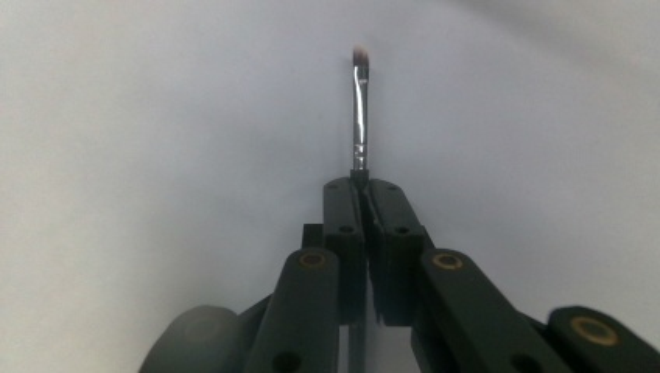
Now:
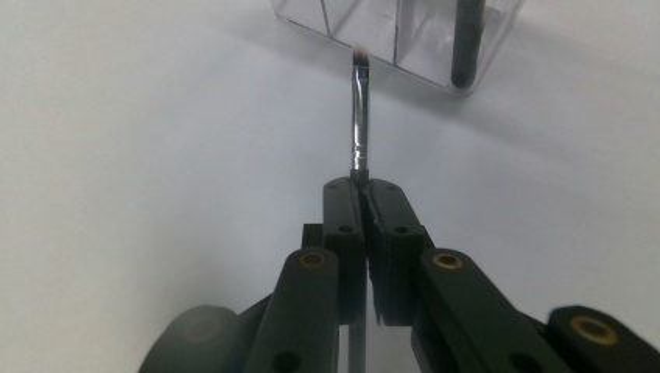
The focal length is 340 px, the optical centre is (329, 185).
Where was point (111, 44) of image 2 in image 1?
out of view
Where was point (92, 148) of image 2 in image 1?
out of view
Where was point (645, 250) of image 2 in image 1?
[658, 187]
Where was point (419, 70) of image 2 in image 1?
out of view
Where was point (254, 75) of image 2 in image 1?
out of view
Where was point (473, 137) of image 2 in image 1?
[469, 25]
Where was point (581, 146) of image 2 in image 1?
[617, 42]
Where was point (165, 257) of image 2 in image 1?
[25, 213]
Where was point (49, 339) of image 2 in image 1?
out of view
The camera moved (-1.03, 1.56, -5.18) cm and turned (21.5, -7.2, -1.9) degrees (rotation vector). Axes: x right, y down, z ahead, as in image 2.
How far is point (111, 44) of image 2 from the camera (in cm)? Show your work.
In image 1: out of view, so can't triangulate
Depth ≈ 21.6 cm
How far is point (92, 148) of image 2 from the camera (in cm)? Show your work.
In image 1: out of view, so can't triangulate
Depth ≈ 19.7 cm
